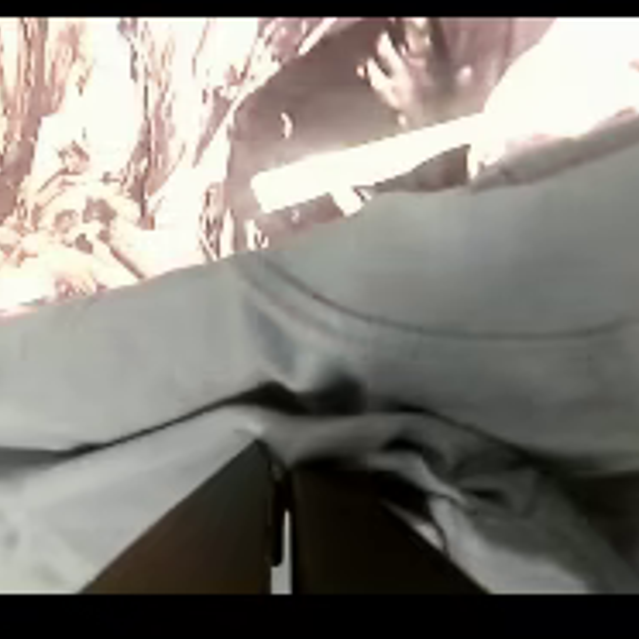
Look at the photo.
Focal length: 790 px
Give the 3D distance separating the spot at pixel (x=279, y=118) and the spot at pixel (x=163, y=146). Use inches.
Roughly 1.6 in.
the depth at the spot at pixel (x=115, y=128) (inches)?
Roughly 8.3 in.
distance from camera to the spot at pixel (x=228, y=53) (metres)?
Roughly 0.181 m.
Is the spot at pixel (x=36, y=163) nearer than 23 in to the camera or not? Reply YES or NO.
YES.
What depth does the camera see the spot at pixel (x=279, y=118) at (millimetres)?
Roughly 182 mm.
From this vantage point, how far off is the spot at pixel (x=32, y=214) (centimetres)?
Roughly 25.0 cm.
